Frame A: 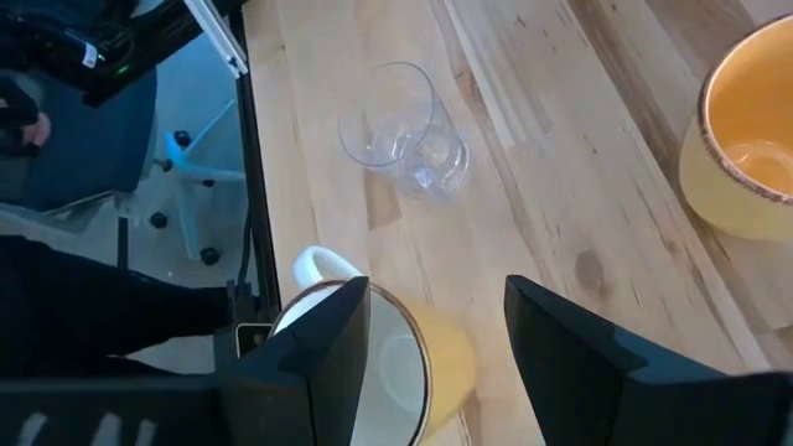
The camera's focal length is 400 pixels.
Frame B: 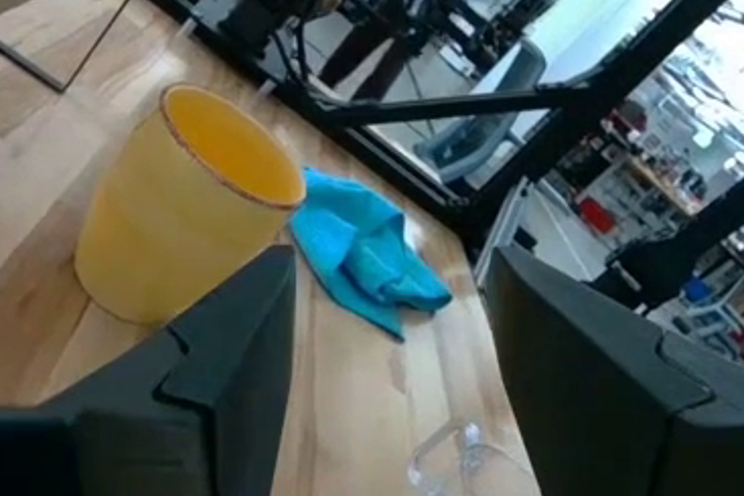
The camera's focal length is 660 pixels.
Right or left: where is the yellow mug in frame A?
Right
